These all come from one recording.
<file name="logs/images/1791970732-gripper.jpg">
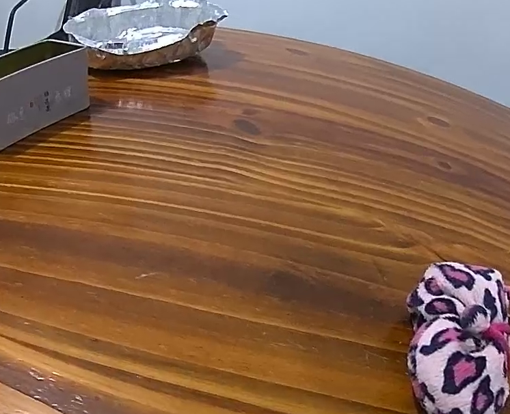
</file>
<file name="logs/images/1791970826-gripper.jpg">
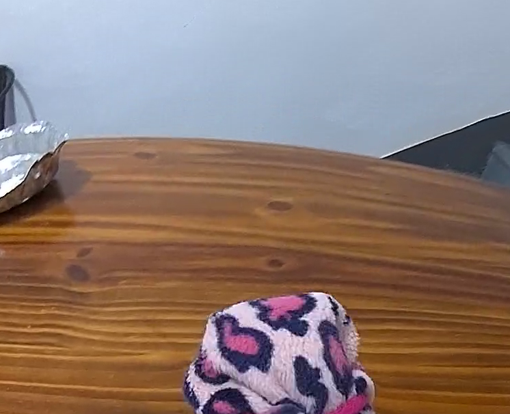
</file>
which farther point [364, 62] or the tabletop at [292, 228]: point [364, 62]
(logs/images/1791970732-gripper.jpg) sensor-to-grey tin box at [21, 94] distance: 0.290 metres
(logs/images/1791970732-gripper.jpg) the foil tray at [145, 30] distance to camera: 0.542 metres
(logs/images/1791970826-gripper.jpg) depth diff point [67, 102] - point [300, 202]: 1.319 metres
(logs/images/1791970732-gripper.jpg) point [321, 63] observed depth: 0.527 metres
